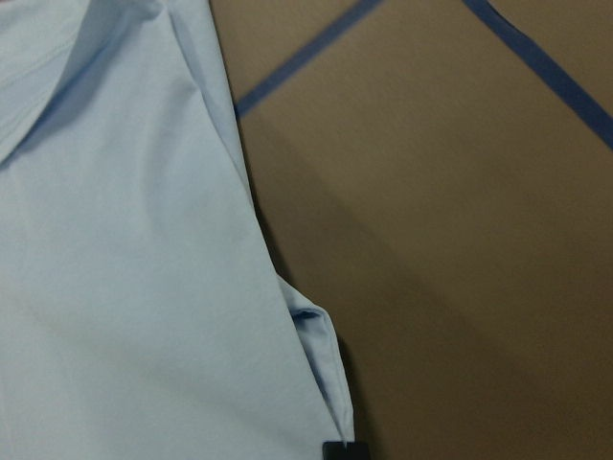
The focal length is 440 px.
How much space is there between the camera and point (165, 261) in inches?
9.26

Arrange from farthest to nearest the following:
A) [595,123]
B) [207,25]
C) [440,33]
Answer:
[207,25], [440,33], [595,123]

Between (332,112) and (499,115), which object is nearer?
(499,115)

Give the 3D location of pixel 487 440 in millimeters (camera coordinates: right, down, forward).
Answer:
(77, 91, 190)

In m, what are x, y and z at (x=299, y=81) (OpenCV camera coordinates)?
(-0.005, -0.079, 0.240)

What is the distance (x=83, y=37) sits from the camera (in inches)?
10.52

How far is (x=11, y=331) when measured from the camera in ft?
0.86

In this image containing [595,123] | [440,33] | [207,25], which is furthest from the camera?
[207,25]

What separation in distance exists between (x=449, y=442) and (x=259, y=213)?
141mm

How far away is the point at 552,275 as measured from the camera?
193mm

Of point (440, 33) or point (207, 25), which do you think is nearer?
point (440, 33)

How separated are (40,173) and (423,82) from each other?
231 millimetres

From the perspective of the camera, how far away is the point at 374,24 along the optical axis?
23.3 cm

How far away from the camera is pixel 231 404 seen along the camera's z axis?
20.4 centimetres

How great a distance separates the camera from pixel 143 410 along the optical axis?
22.4cm

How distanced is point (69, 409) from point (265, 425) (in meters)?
0.12

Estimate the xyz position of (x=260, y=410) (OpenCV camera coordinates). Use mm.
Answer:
(-21, 81, 197)

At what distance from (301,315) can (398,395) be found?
0.06 m

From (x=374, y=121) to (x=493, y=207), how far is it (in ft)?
0.23

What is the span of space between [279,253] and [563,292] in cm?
13.1

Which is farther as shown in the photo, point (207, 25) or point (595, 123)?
point (207, 25)

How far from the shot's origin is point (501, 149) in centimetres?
20.6

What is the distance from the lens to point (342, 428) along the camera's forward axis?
17.8 cm
